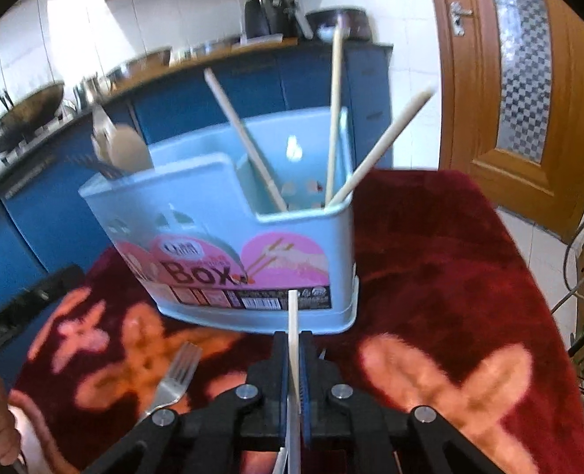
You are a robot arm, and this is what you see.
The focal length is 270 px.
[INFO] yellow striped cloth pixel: can't see any yellow striped cloth
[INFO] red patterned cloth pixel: (x=444, y=273)
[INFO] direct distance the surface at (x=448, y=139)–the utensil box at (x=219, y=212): 1.457 m
